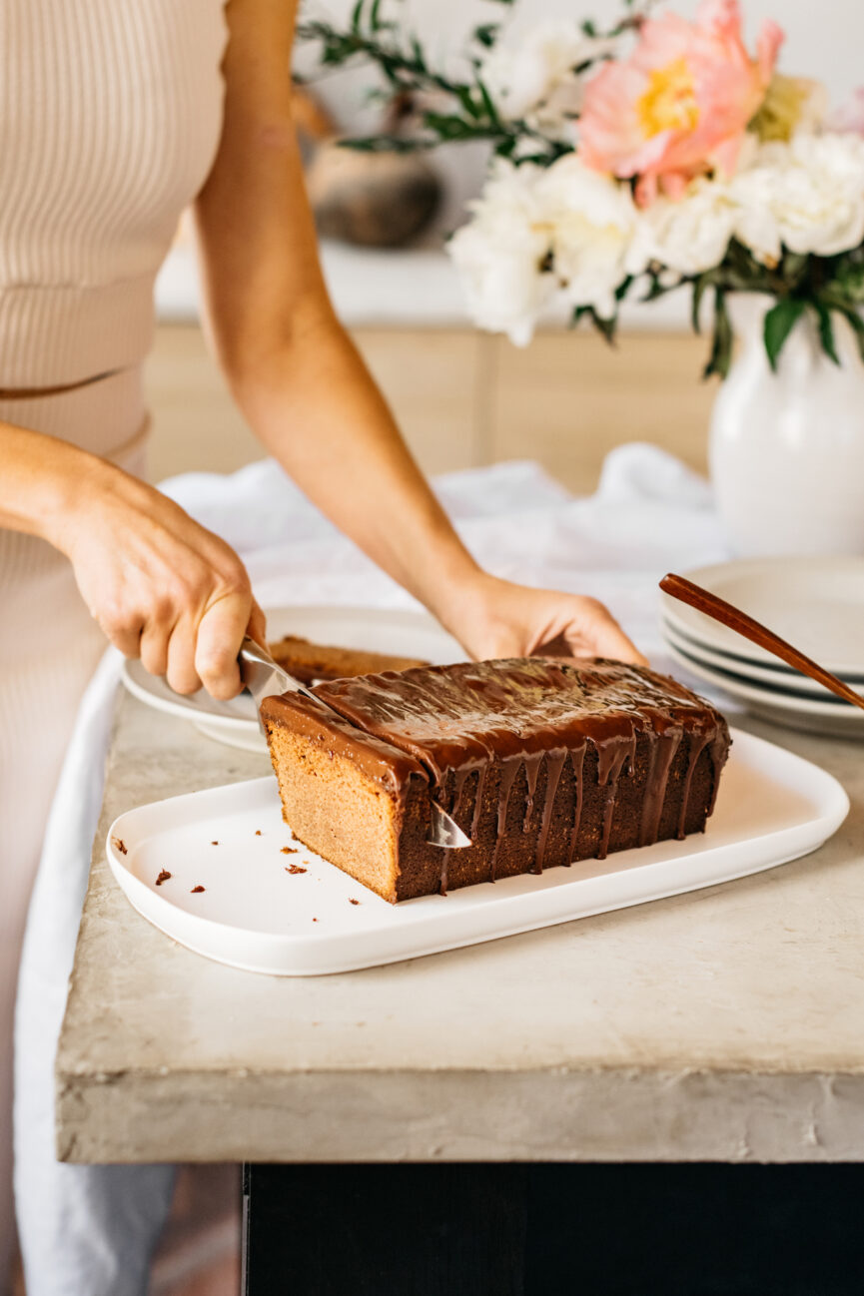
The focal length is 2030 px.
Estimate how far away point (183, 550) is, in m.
0.984
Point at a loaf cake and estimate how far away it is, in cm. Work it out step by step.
Position in the image: (490, 766)
Edges: (281, 782), (724, 755)
Apparent size = sqrt((724 - 281)^2 + (782 - 755)^2) = 444 px
Actual size: about 20.6 cm
Depth = focal length * actual size / apparent size = 2030 * 20.6 / 444 = 94.2 cm
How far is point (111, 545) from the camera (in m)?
0.992
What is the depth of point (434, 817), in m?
0.900
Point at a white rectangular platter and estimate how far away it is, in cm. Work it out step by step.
Position in the image: (372, 934)
Edges: (133, 903), (838, 825)
Apparent size = sqrt((838 - 133)^2 + (903 - 825)^2) = 709 px
Actual size: about 32.1 cm
Depth = focal length * actual size / apparent size = 2030 * 32.1 / 709 = 91.9 cm
